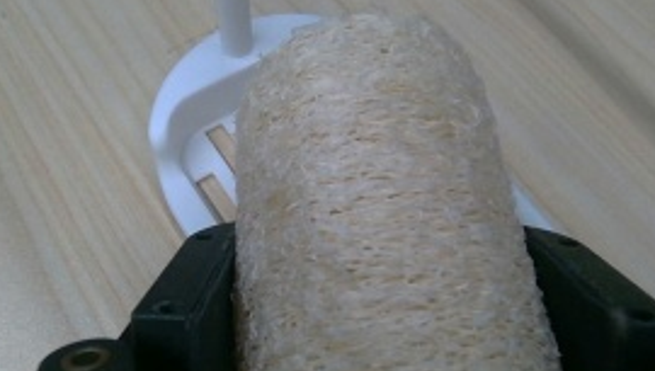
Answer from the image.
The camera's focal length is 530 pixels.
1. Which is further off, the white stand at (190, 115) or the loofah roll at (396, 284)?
the white stand
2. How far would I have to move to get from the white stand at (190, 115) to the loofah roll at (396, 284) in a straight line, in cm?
approximately 8.6 cm
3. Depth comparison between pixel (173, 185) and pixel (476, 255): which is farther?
pixel (173, 185)
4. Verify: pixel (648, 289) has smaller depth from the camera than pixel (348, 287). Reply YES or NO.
NO
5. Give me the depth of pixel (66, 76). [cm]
approximately 14.3 cm
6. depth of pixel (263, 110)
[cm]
approximately 7.4 cm
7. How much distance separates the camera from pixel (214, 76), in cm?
approximately 12.8 cm
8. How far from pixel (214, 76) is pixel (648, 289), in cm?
approximately 11.8 cm
